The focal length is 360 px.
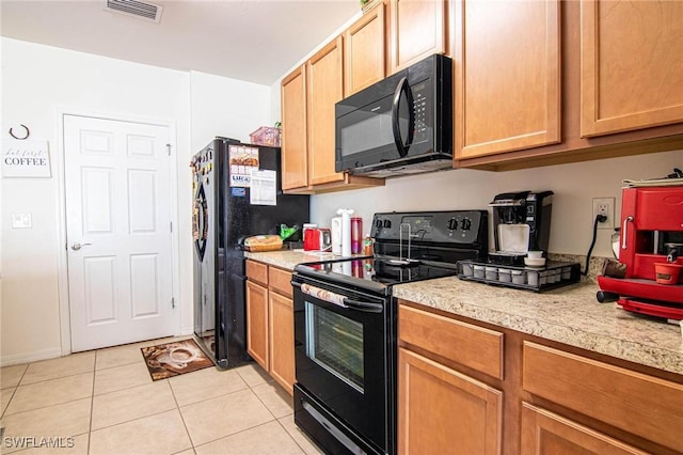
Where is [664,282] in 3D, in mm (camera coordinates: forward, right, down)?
(834, 751, 128)

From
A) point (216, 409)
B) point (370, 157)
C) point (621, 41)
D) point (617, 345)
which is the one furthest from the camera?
point (216, 409)

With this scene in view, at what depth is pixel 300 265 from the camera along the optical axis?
1853 millimetres

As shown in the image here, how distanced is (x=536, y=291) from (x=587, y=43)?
29.6 inches

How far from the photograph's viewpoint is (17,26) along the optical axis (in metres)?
2.56

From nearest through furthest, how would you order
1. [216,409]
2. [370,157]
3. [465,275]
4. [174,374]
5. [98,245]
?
[465,275]
[370,157]
[216,409]
[174,374]
[98,245]

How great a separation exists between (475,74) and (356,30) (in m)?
0.87

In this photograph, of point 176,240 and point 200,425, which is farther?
point 176,240

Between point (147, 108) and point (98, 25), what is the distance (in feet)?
2.70

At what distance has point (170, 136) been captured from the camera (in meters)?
3.38

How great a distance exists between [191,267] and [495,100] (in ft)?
10.1

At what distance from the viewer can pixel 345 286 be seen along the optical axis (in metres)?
1.49

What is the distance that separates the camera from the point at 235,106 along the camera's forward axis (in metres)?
3.60

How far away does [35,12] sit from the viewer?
2371 mm

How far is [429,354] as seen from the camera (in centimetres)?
117

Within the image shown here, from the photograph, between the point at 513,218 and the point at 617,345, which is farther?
the point at 513,218

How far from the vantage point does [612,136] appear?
1.04 metres

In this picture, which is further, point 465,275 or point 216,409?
point 216,409

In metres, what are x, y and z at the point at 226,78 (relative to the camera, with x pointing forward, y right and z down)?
(3.54, -1.13, -1.47)

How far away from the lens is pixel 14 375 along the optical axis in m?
2.62

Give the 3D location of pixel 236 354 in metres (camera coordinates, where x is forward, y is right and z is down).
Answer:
(2.69, -0.79, 0.95)

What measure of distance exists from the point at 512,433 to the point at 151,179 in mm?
3387

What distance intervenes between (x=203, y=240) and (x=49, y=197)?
4.24 feet
